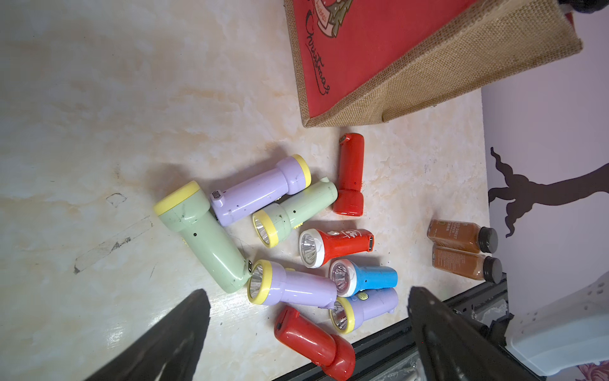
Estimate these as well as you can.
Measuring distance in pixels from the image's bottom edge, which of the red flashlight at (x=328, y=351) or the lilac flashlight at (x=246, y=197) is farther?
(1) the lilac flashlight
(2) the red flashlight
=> 1
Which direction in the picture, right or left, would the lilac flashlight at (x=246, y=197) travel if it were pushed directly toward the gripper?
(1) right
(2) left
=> 1
